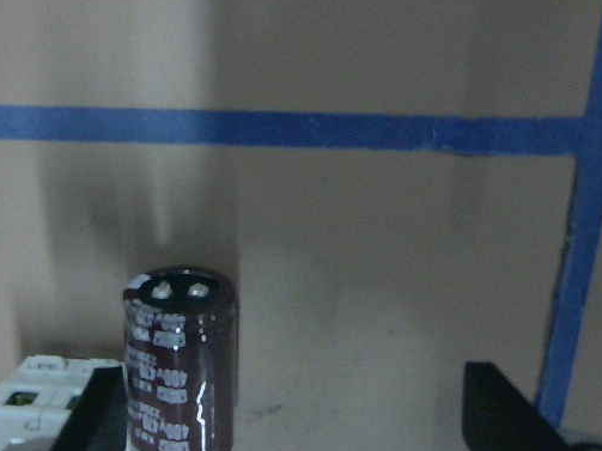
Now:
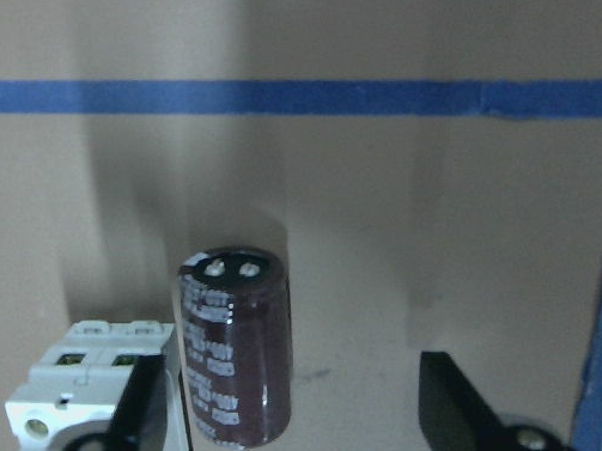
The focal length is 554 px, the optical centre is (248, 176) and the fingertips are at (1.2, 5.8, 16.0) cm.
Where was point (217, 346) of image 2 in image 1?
[170, 373]
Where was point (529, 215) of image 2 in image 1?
[482, 248]
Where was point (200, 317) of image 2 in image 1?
[152, 344]
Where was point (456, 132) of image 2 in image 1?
[409, 166]
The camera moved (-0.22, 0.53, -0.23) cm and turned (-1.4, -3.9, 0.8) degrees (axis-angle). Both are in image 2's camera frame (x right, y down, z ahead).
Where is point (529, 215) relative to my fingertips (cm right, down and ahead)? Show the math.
In image 1: (482, 248)
Lens distortion: small
Without the rotation = (482, 248) rotated by (1.4, 3.9, -0.8) degrees = (528, 233)
Shift in y = 233 - 215 = 18 px
Pixels from centre = 233 - 176 = 57 px
Depth = (focal length · move down - pixels from centre · move ahead) / shift = (554 · 0.53 - 57 · (-0.23)) / 18 = (293.62 - (-13.11)) / 18 = 306.73 / 18 = 17.0 cm
Right of the camera = (x - centre x) · depth / focal length = (529 - 248) · 17.0 / 554 = 8.6 cm
Down from the camera = (y - centre y) · depth / focal length = (215 - 176) · 17.0 / 554 = 1.2 cm
Offset = (right, down, depth) - fingertips = (8.6, 1.2, 17.0) - (1.2, 5.8, 16.0) = (7.4, -4.6, 1.0) cm
If I closed now, would that point be between the fingertips? no
